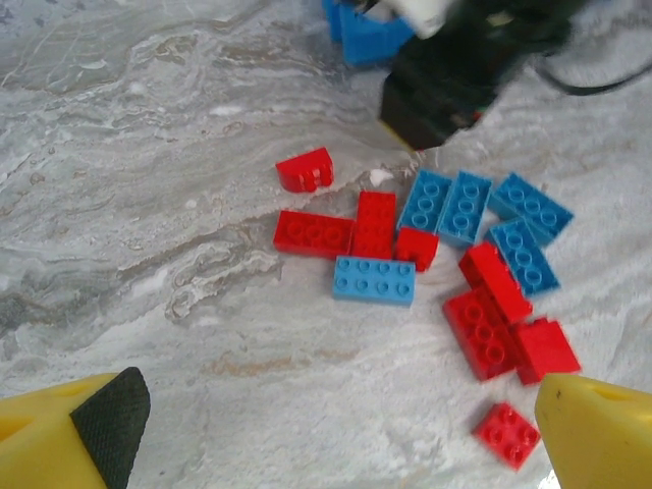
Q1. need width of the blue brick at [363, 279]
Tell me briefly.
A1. Around 3.4 cm, I'd say.

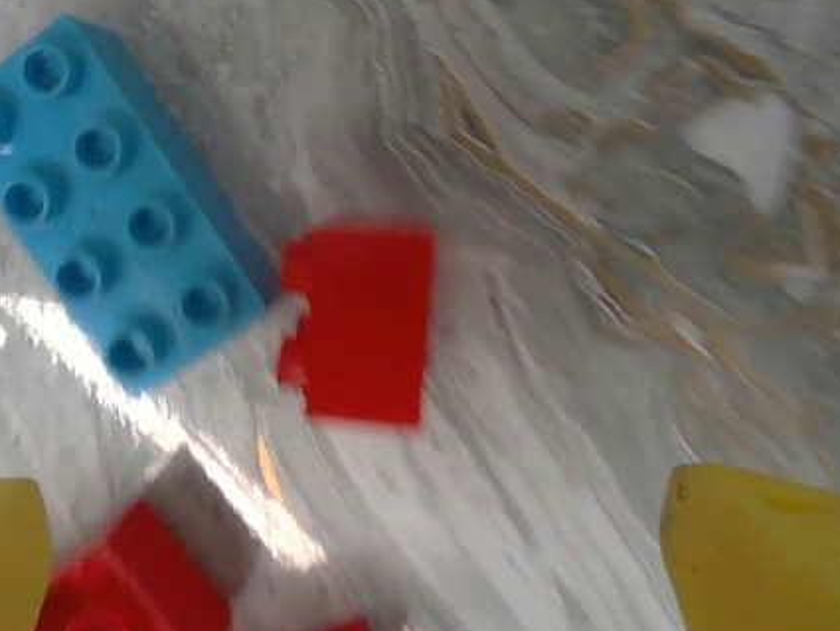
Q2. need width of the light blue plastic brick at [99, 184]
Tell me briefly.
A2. Around 3.4 cm, I'd say.

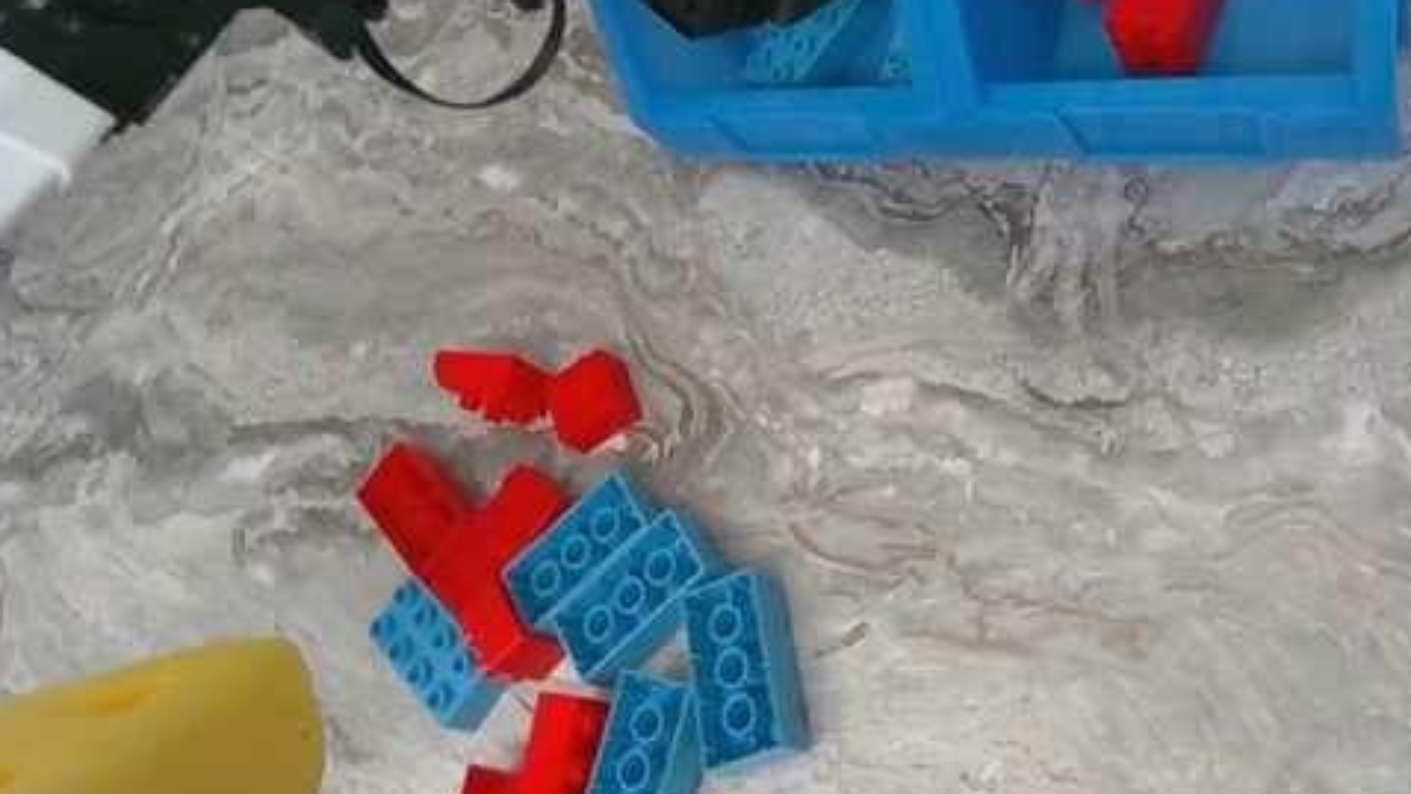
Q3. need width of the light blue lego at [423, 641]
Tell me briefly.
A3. Around 3.0 cm, I'd say.

